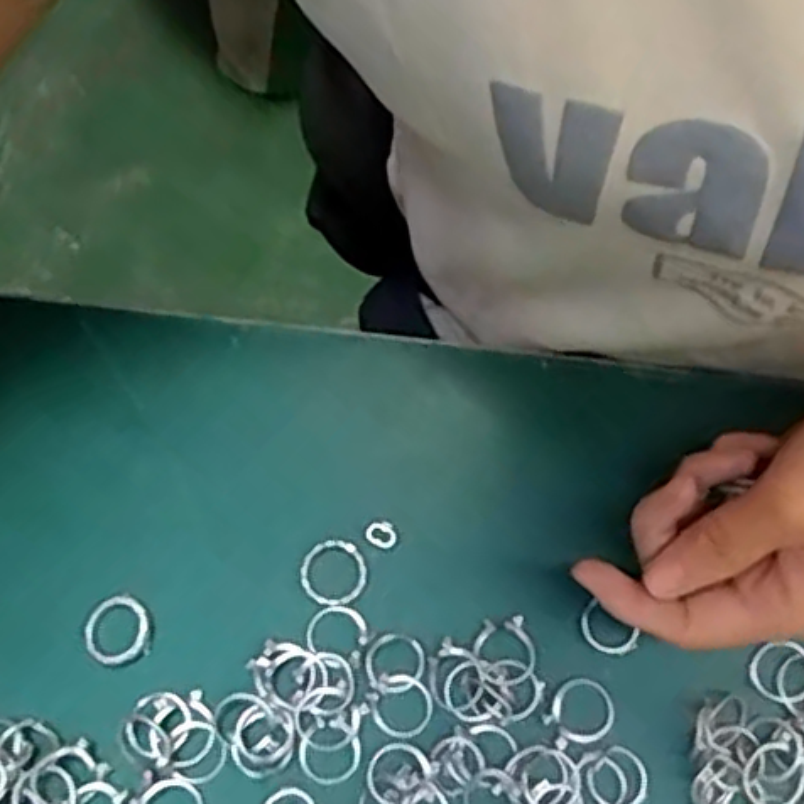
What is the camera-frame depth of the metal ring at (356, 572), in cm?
35.5
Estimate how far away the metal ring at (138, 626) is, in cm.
35.1
